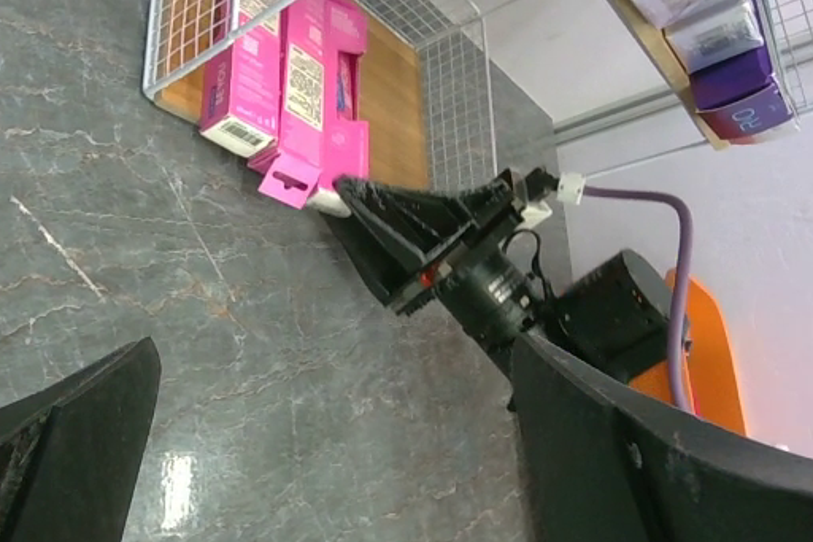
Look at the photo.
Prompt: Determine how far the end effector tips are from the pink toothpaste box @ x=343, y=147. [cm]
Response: 30.3 centimeters.

